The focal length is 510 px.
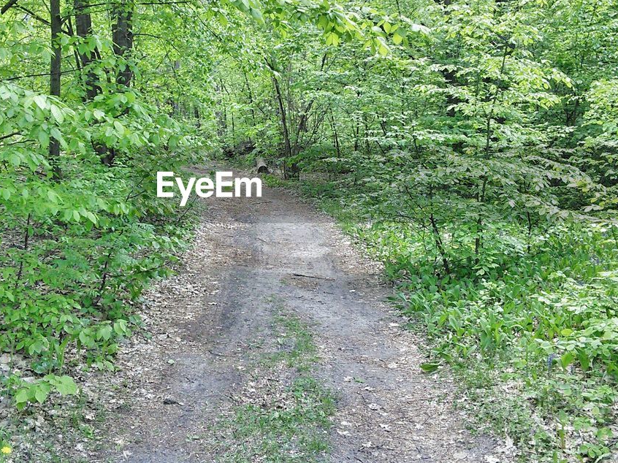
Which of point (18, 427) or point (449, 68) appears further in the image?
point (449, 68)

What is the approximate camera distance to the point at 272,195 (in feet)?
61.4

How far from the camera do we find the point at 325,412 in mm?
5185

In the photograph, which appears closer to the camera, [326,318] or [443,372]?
[443,372]

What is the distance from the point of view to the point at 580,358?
17.3ft

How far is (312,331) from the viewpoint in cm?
699

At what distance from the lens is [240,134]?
25338 mm

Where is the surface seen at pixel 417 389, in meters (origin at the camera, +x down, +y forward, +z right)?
(1.68, 5.74, 1.15)

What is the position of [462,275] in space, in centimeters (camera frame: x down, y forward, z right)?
(66, 822, 237)

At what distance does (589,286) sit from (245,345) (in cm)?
404

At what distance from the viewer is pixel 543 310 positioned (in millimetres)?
6344

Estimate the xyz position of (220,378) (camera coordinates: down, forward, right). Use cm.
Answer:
(163, 579, -101)

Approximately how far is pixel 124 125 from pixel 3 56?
1180 mm

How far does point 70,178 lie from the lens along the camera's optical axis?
19.8 ft

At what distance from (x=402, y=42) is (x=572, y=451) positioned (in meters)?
3.49

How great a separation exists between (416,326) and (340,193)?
32.8 feet

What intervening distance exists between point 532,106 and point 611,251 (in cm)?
350

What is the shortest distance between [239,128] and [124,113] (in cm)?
1950

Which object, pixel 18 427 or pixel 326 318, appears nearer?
pixel 18 427

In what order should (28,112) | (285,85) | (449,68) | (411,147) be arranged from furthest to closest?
1. (285,85)
2. (411,147)
3. (449,68)
4. (28,112)

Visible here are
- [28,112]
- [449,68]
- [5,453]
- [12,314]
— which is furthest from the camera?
[449,68]

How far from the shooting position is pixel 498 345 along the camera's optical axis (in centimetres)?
599

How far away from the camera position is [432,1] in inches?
613
